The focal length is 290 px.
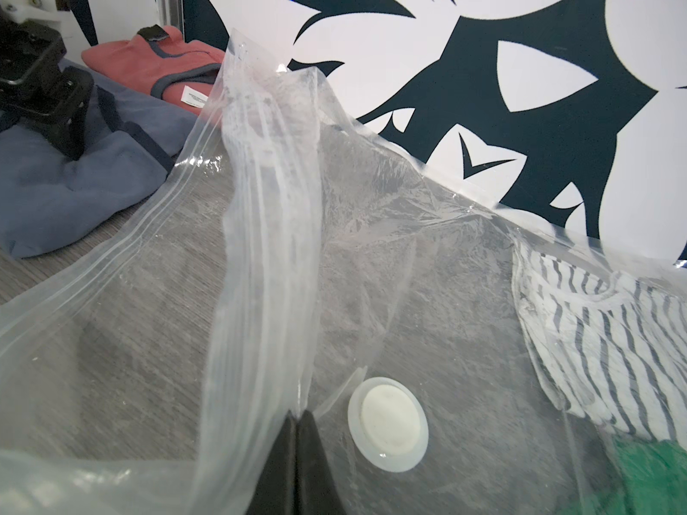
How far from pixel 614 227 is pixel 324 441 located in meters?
0.478

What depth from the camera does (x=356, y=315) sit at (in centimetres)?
25.3

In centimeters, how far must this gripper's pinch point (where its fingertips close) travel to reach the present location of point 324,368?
12.4

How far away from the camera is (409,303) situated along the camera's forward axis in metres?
0.280

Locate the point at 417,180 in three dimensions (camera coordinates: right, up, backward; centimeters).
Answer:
(10.2, 10.4, -43.3)

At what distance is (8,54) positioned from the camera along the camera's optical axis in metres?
0.168

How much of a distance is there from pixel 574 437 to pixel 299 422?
0.262 meters

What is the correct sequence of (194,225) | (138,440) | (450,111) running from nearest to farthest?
(138,440) < (194,225) < (450,111)

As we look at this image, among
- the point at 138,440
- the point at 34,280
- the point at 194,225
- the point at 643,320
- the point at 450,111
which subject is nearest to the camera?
the point at 138,440

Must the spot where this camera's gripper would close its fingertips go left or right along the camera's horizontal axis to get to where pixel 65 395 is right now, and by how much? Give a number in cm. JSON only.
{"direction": "left", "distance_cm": 15.3}

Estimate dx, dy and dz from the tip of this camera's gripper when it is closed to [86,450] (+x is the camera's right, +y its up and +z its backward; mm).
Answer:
(-128, -48, -46)

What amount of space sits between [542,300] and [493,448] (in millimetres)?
167

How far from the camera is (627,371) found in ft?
0.953

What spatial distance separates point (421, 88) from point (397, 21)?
3.35 inches

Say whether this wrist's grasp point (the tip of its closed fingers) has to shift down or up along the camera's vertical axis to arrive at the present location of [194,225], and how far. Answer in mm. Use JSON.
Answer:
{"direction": "up", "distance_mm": 80}

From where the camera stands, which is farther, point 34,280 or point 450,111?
point 450,111

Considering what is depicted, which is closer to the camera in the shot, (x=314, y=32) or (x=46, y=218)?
(x=46, y=218)

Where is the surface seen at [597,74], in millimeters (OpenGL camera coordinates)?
(282, 192, -370)

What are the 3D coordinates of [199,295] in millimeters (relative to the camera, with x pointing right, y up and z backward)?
(-115, -29, -217)

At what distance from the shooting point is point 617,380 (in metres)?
0.283

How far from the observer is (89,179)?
0.765 ft

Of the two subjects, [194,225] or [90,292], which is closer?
[90,292]

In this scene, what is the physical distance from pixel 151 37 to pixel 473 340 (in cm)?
57.7

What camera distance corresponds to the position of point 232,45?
1.493 ft

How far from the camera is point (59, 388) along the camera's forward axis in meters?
0.151

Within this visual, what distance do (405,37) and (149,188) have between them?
1.232ft

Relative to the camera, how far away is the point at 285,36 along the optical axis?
45.5cm
